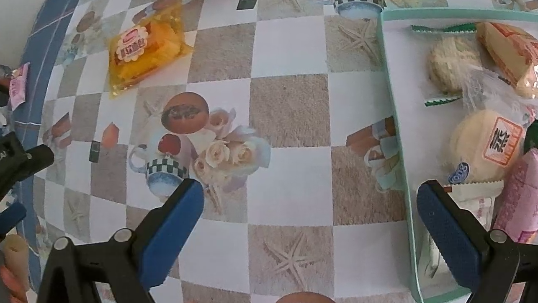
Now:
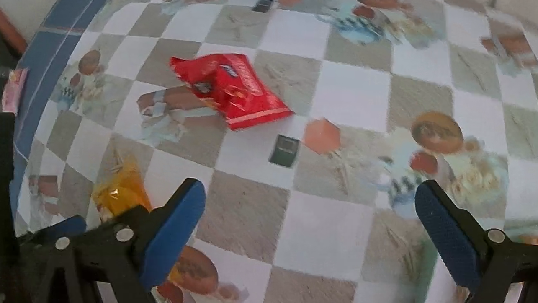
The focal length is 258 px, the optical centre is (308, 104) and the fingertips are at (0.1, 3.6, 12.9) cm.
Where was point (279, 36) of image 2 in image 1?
out of view
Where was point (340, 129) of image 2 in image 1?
out of view
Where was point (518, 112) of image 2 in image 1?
out of view
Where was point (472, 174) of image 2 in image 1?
out of view
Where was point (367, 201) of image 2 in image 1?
[315, 13]
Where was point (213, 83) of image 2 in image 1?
out of view
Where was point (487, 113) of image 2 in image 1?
out of view
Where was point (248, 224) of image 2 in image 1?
[227, 55]
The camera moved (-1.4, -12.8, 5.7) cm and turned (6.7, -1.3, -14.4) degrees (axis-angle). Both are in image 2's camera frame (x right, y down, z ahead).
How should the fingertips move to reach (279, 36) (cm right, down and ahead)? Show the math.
Same point in image 1: out of view, so can't triangulate
Estimated depth ≈ 25.6 cm
Right of the camera ≈ -2.9 cm
Down from the camera ≈ -7.0 cm
From the fingertips = (right, down, depth) − fingertips = (-2.9, -7.0, 25.6) − (0.1, 3.6, 12.9) = (-3.0, -10.6, 12.7) cm
Would the fingertips close on that exact spot? no
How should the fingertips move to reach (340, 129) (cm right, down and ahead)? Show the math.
Same point in image 1: out of view, so can't triangulate
Estimated depth ≈ 21.0 cm
Right of the camera = (x − centre x) × depth ÷ focal length = (340 − 308) × 21.0 ÷ 258 = 2.6 cm
Down from the camera = (y − centre y) × depth ÷ focal length = (129 − 104) × 21.0 ÷ 258 = 2.0 cm
From the fingertips = (right, down, depth) − fingertips = (2.6, 2.0, 21.0) − (0.1, 3.6, 12.9) = (2.5, -1.6, 8.1) cm
Would the fingertips close on that exact spot? no
